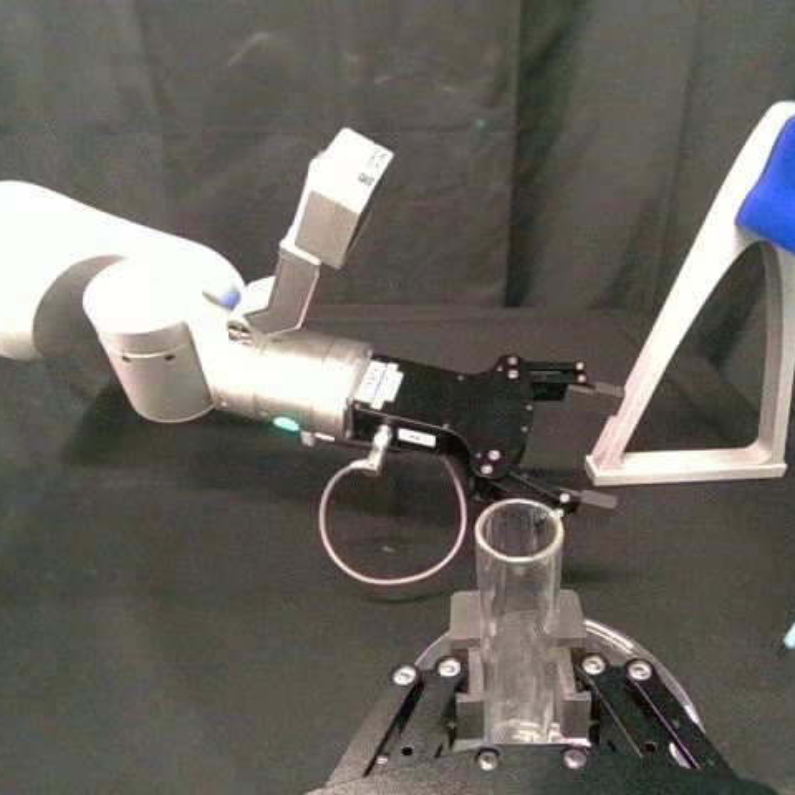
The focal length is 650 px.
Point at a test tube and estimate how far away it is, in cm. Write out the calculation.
Pixel: (517, 530)
Edges: (482, 621), (557, 621)
Apparent size = 557 - 482 = 75 px
Real size: about 1.5 cm
Depth = focal length * real size / apparent size = 650 * 1.5 / 75 = 13.0 cm
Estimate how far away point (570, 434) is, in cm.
57.7
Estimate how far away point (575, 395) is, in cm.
39.4
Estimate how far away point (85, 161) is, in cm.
71.4
